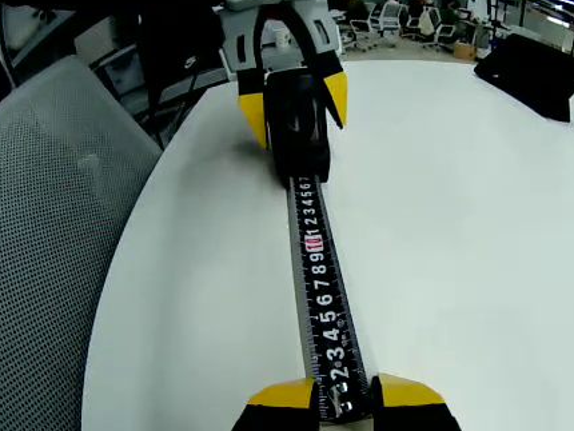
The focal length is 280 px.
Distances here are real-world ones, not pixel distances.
Any idea how far point x=357, y=179 is from point x=116, y=392? Round it. Don't use digits. Twenty-four centimetres
Which is at a greater distance from the camera, point x=357, y=179 or point x=398, y=67? Point x=398, y=67
Which is nearer to us in this shot, point x=230, y=144 or point x=268, y=355? Point x=268, y=355
What's the length of the vector from point x=398, y=67 to point x=150, y=367? Round it. Don't use digits. Sixty centimetres
Along the viewing direction, how far away is point x=150, y=367? Round it. Don't use digits. Fourteen centimetres
Give me the range from the camera to point x=116, y=392. Round it. Don't use digits. Thirteen centimetres
